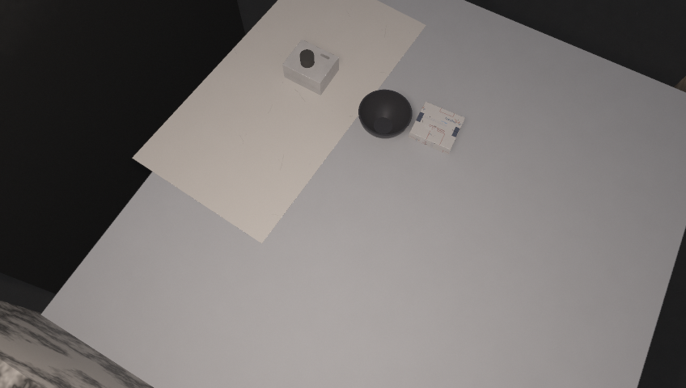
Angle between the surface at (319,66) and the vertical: 90 degrees
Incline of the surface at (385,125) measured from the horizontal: 0 degrees
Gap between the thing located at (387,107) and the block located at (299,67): 9.4cm
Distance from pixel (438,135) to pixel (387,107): 11.9cm
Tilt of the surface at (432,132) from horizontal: 0 degrees
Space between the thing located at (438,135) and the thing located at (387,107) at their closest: 1.3cm
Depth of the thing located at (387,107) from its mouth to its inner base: 5.0cm
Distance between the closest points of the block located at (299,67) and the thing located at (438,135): 19.6cm
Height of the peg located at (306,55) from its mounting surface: 2.2cm
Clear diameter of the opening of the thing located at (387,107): 9.7cm
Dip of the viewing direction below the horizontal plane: 67 degrees
